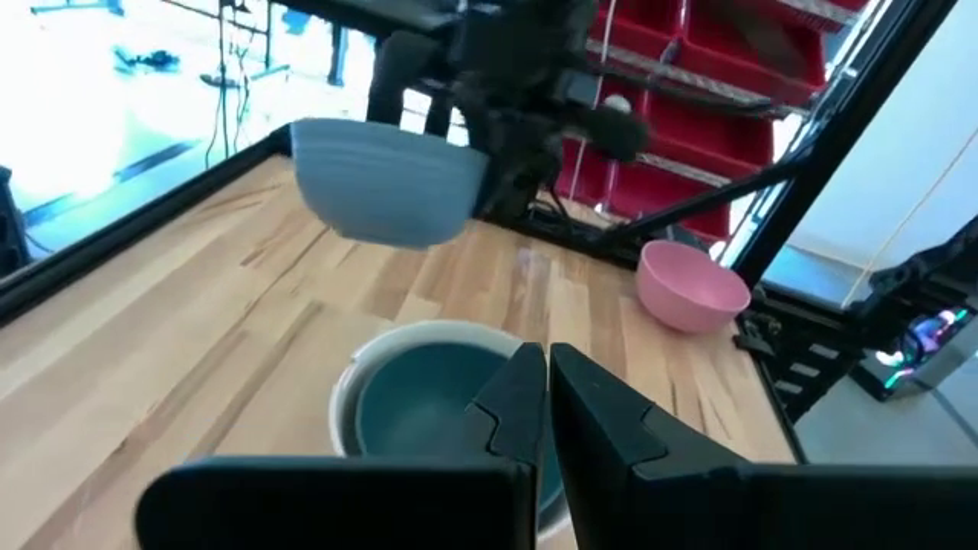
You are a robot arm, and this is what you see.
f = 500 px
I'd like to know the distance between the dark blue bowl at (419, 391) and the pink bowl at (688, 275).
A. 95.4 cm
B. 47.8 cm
B.
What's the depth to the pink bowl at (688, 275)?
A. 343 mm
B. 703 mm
B.
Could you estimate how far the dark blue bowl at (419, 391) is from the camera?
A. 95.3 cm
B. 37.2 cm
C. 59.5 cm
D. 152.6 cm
B.
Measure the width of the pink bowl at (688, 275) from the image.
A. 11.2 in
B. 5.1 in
B.
